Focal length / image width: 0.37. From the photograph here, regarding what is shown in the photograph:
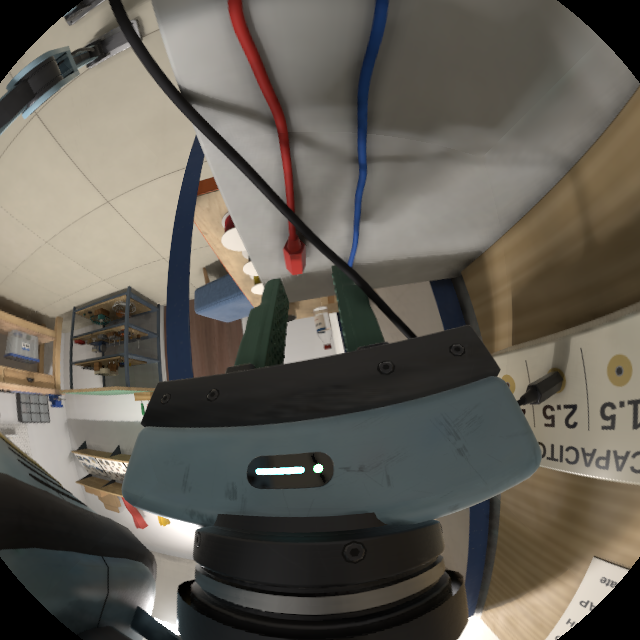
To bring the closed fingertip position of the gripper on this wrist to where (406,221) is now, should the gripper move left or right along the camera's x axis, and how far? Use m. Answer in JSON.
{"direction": "right", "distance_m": 0.068}

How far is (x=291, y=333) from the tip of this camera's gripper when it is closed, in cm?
177.3

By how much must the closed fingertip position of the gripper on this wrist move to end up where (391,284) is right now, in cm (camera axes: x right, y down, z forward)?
(9.1, -2.0, 12.2)

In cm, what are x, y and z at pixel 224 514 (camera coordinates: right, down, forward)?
(-1.9, 4.0, 3.5)

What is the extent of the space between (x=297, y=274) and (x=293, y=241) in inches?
1.93

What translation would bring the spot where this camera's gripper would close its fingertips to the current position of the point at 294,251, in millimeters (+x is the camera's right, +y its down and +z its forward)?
(-10, -21, -3)

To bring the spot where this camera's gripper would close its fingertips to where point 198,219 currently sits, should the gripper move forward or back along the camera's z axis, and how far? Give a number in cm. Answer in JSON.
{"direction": "forward", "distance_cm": 24.4}

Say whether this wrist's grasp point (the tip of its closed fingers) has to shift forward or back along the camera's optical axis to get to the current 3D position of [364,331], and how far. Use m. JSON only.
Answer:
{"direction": "back", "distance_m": 0.061}

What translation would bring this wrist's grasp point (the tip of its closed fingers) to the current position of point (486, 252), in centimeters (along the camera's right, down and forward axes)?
(18.9, -5.2, 6.1)

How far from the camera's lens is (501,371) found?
15.9cm

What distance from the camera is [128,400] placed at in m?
1.683

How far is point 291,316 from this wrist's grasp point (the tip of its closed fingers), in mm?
892

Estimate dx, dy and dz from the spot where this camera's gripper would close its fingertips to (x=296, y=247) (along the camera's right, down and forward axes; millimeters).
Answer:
(-8, -23, -5)

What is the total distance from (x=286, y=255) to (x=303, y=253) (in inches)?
0.45

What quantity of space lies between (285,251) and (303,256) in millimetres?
14

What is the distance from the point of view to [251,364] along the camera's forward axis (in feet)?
0.282

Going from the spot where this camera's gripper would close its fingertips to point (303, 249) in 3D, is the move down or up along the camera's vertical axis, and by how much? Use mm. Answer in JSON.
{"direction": "up", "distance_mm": 23}

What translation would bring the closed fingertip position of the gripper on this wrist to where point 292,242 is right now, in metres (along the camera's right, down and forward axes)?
(-0.010, -0.025, -0.011)

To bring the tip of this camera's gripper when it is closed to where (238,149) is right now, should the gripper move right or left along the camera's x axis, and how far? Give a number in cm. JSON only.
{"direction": "left", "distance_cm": 2.7}

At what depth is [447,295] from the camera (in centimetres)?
29.7
